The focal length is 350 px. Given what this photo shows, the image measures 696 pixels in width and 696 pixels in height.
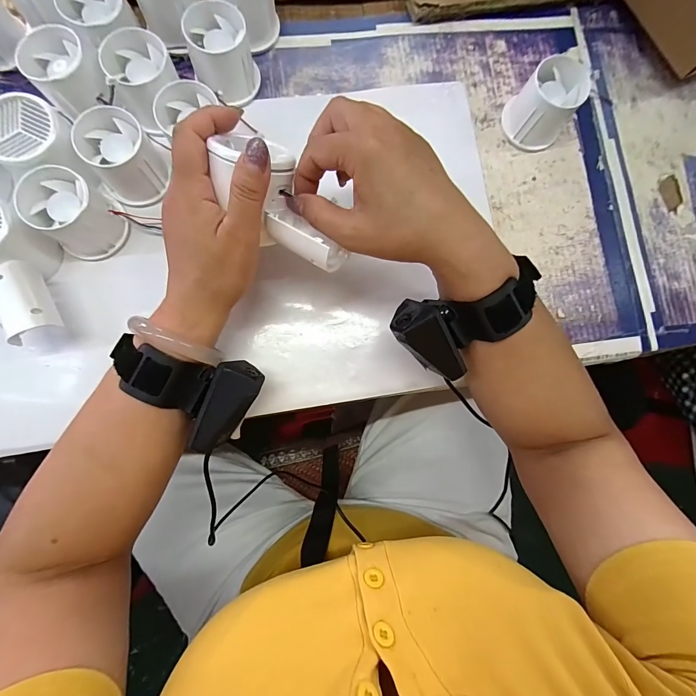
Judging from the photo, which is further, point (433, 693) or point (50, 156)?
point (50, 156)

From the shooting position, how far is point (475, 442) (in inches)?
15.74

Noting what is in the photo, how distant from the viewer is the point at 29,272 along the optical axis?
26.4 cm

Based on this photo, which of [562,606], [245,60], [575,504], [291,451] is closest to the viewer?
[562,606]

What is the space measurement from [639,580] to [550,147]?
1.186 ft

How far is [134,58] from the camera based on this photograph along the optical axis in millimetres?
286

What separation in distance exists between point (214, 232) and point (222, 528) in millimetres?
370

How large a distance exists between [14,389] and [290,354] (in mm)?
224

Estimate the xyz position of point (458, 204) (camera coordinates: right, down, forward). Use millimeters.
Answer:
(64, -83, 203)

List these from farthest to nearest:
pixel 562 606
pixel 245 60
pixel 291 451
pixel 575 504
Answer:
pixel 291 451
pixel 245 60
pixel 575 504
pixel 562 606

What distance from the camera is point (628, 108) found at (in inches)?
14.06

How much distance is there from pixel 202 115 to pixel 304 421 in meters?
0.713

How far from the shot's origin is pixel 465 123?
1.118 ft

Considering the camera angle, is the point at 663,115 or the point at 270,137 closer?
the point at 270,137

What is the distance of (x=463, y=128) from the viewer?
1.115 ft

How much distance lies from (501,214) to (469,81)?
14.0cm

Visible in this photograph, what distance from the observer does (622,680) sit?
16.2 cm

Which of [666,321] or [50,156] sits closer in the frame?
[50,156]

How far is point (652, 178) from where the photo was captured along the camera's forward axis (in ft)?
1.151

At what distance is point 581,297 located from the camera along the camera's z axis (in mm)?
332

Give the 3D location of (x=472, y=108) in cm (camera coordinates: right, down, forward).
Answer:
(12.3, -23.7, 34.4)

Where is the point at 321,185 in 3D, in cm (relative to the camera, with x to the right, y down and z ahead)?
(-1.9, -11.6, 24.8)

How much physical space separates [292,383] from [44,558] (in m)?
0.195
